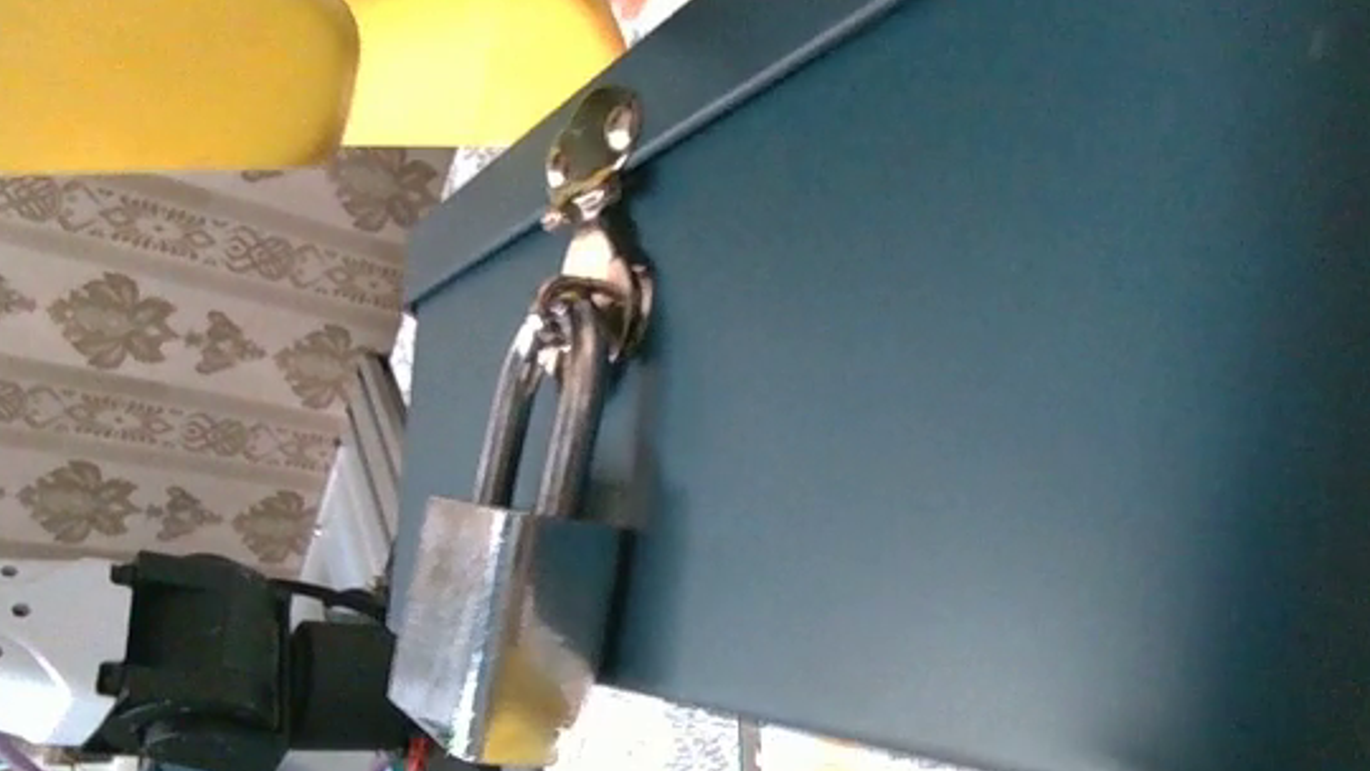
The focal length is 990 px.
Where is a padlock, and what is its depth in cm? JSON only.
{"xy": [511, 589], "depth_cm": 10.0}
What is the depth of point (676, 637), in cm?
9.9
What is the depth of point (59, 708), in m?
0.378
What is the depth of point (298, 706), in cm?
45.4
